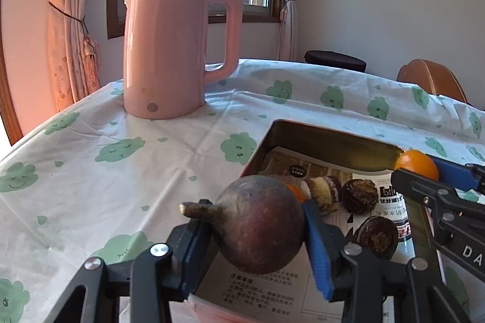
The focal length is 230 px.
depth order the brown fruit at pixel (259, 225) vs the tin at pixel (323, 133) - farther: The tin.
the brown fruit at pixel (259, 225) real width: 0.043m.
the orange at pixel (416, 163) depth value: 0.141m.
